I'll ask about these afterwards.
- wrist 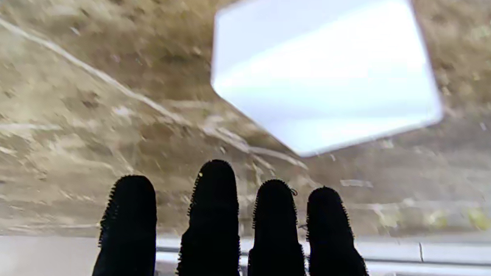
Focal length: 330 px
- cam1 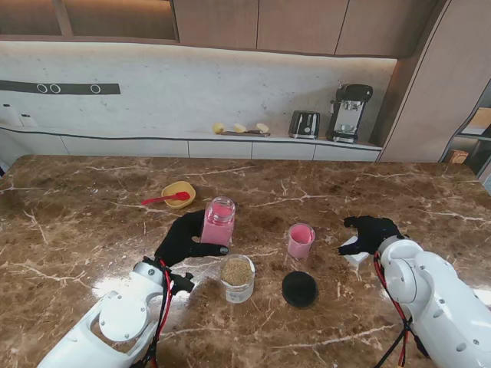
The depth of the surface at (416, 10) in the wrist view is 10.8 centimeters.
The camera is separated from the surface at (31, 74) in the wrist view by 15.0 centimeters.
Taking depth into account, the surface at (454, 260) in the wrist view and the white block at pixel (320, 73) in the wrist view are 58.0 centimeters apart.
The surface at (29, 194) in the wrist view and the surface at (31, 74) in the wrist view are 19.3 centimeters apart.
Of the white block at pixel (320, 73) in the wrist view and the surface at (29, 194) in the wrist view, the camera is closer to the white block at pixel (320, 73) in the wrist view.
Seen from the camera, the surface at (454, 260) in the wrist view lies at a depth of 51.4 centimeters.
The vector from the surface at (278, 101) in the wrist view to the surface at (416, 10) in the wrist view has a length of 5.5 centimeters.
